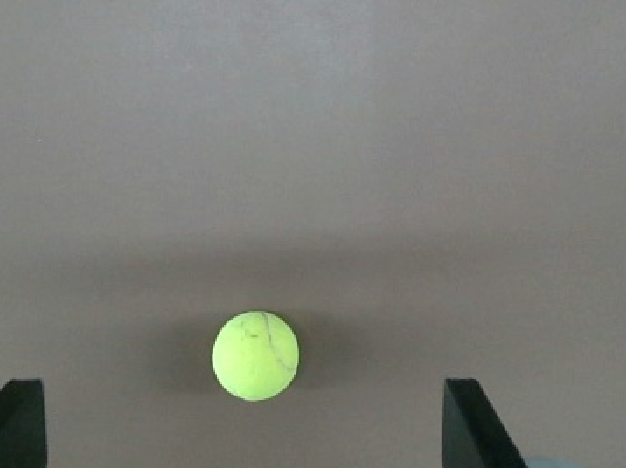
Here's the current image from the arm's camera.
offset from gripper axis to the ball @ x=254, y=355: Left by 0.015 m, down by 0.127 m.
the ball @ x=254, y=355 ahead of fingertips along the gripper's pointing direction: 0.321 m.
